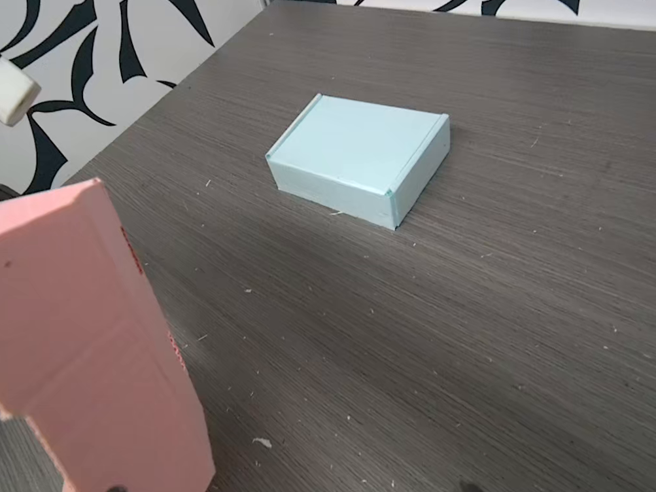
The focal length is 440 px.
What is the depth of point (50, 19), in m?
0.636
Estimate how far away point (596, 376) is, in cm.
27.8
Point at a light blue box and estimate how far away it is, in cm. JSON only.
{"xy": [358, 155], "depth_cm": 41.3}
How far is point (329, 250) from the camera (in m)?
0.411
